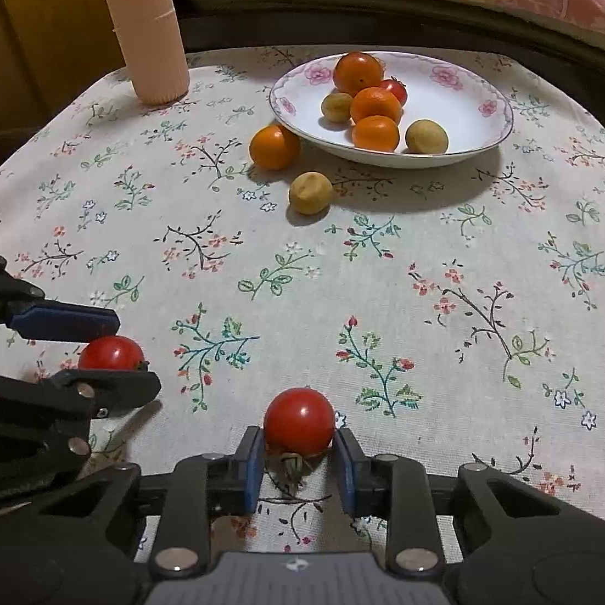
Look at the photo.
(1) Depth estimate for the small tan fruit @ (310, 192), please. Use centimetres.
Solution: Roughly 22.6 cm from the viewpoint.
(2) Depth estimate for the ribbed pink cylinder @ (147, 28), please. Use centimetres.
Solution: Roughly 26.6 cm from the viewpoint.
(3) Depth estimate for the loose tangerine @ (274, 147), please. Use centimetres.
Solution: Roughly 24.6 cm from the viewpoint.
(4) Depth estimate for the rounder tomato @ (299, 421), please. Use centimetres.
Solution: Roughly 13.9 cm from the viewpoint.
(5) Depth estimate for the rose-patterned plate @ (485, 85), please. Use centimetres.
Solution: Roughly 26.1 cm from the viewpoint.
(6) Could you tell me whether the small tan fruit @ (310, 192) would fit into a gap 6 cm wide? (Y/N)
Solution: Y
